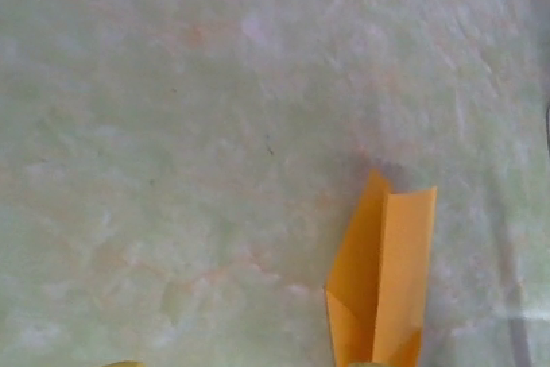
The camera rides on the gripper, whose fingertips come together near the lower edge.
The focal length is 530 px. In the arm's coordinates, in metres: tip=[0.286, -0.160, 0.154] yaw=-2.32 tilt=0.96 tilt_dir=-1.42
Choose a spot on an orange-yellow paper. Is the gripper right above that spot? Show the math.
Orange-yellow paper: at (376, 284)
Going straight down, the gripper lands at: (4, 317)
Gap right in the picture ≈ 0.228 m
Gap up in the picture ≈ 0.016 m
Picture right, in the arm's axes = (cos(yaw), sin(yaw)) = (cos(-2.32), sin(-2.32)) = (-0.681, -0.732)
Picture up, in the arm's axes = (-sin(yaw), cos(yaw)) = (0.732, -0.681)
Move = gap right * picture right + gap up * picture up = 0.228 * (-0.681, -0.732) + 0.016 * (0.732, -0.681) = (-0.144, -0.178) m
Goal = tip + move = (0.286, -0.160) + (-0.144, -0.178) = (0.142, -0.338) m
Length of the move = sqrt((-0.144)^2 + (-0.178)^2) = 0.229 m
Lined up (within 0.02 m)? 0.229 >= 0.02, so no
